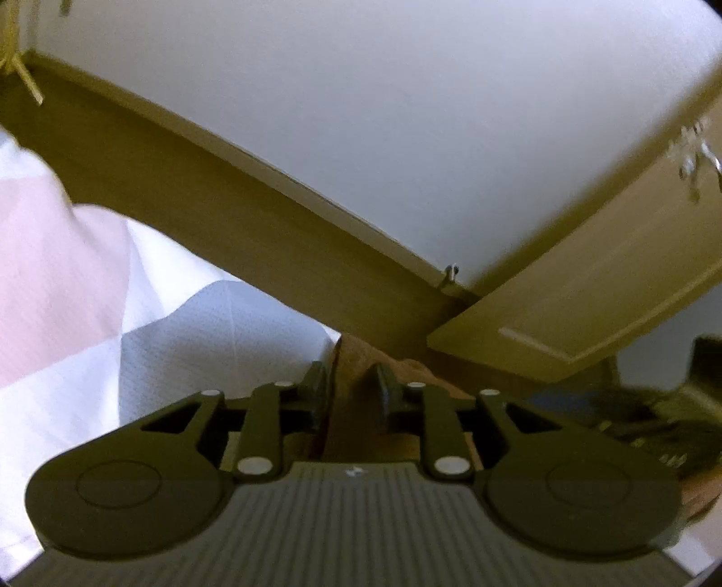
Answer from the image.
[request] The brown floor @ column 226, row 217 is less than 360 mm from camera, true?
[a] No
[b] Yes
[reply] a
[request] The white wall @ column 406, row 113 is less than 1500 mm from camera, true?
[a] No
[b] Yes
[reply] b
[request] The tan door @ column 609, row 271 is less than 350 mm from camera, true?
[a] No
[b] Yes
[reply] a
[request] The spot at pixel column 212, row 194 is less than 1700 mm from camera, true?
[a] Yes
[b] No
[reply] a
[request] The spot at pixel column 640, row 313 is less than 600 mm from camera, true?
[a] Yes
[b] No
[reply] b
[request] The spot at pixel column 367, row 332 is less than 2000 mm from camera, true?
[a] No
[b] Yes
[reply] b
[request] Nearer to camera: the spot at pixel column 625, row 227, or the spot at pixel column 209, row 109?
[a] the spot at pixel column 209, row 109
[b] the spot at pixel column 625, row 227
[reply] b
